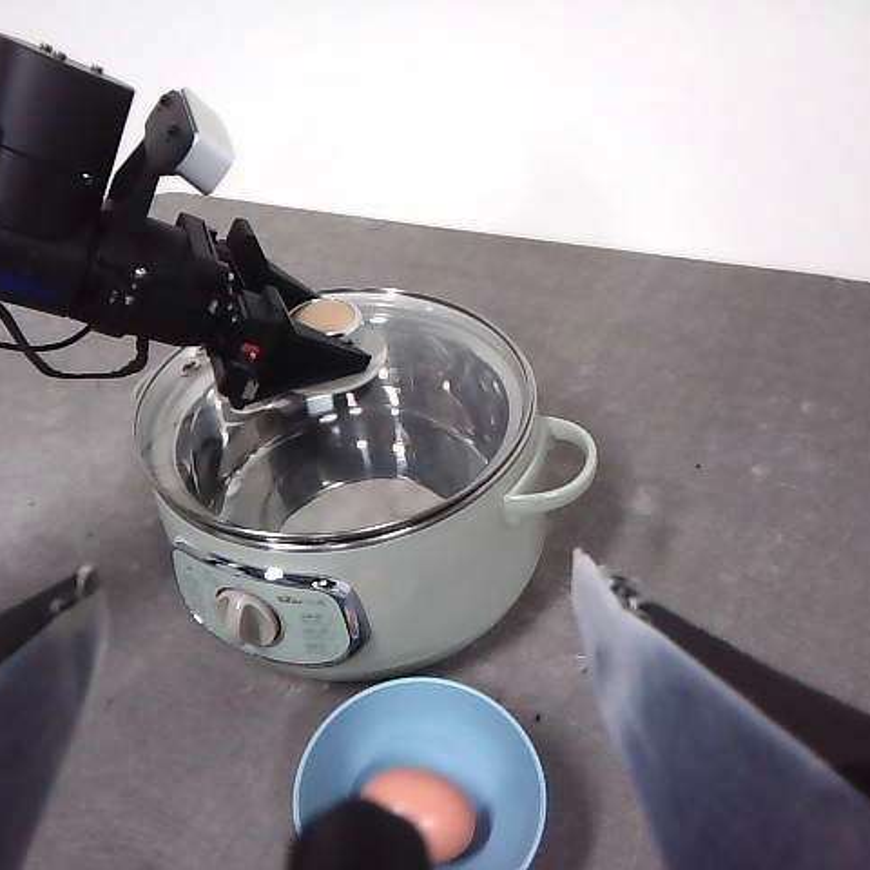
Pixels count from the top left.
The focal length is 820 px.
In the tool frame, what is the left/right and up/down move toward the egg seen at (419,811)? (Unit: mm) right 36 mm and down 241 mm
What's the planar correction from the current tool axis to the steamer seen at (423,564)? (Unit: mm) right 40 mm and down 140 mm
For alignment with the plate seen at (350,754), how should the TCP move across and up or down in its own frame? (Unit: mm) right 3 mm and down 241 mm
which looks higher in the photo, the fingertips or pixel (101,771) the fingertips
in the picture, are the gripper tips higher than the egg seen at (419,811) yes
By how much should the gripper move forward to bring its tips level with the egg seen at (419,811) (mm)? 187 mm
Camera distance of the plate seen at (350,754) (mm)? 430 mm
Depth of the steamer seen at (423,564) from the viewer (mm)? 414 mm
